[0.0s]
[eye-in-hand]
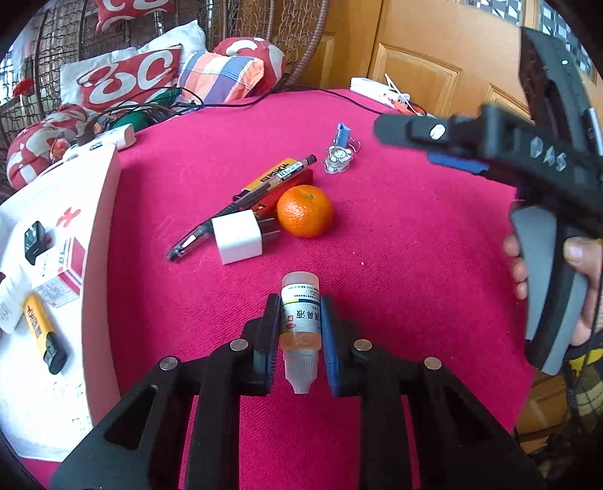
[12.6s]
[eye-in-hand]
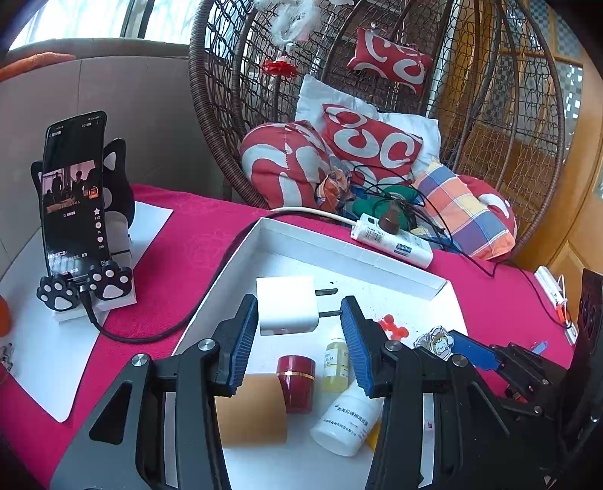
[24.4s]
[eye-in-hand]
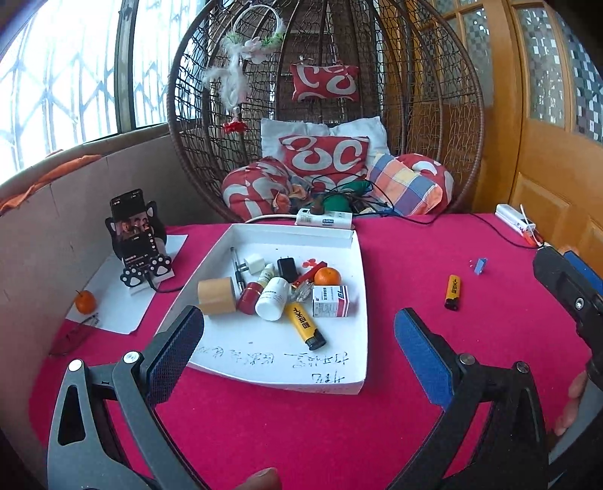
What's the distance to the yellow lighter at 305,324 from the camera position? 30.1 centimeters
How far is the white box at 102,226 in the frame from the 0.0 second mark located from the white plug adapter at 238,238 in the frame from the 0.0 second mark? 12.2 centimeters
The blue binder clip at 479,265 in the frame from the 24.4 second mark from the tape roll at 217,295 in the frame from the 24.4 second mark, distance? 47.1 centimeters
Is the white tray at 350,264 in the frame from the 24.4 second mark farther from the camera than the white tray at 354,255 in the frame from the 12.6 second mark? Yes
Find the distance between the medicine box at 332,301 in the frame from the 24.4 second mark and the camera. 31.0 centimeters
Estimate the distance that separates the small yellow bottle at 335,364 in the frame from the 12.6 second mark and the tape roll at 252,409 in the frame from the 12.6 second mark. 8.5 centimeters
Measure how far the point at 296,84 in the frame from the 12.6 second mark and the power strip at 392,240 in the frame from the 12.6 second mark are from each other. 59.0 centimeters
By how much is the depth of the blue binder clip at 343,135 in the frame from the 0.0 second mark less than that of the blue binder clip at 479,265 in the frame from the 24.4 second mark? 12.8 centimeters
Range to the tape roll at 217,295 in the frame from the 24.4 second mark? 30.7 centimeters
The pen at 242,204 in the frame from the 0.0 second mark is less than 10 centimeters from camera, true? No
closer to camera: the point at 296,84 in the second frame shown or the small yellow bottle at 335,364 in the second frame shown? The small yellow bottle at 335,364 in the second frame shown
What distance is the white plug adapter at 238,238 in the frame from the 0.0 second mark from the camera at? 14.1 centimeters
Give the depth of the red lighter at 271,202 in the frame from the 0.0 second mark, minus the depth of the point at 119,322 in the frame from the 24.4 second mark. -12.0 centimeters
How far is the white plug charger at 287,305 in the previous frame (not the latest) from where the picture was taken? 10.6 centimeters
